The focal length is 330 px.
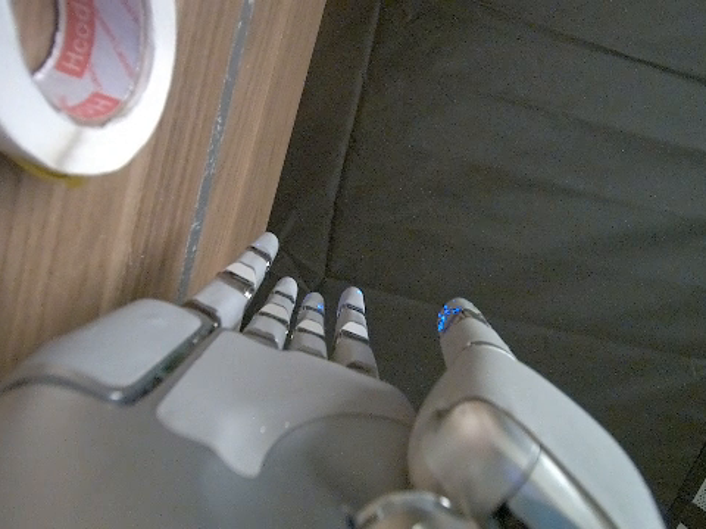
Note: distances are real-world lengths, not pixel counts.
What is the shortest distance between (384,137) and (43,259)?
1.427 feet

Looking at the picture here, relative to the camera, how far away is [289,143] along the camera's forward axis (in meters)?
0.471

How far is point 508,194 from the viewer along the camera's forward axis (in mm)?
506

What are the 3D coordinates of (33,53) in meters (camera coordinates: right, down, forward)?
(-0.089, -0.054, 0.087)

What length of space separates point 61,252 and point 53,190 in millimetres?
23

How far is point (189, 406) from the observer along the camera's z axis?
56mm

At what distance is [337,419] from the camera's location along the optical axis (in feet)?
0.208

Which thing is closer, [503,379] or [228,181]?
[503,379]

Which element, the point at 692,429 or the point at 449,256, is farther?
the point at 692,429

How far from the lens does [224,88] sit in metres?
0.215

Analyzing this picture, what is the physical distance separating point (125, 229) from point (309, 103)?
1.239 ft

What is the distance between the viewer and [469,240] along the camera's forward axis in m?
0.513

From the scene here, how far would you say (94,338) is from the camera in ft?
0.191

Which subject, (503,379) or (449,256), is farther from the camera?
(449,256)

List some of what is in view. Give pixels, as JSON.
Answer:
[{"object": "tape roll", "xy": [31, 59]}]

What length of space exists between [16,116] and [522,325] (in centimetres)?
59.9

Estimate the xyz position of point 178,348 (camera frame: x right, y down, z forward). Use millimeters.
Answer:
(-37, 16, 66)

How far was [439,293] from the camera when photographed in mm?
523
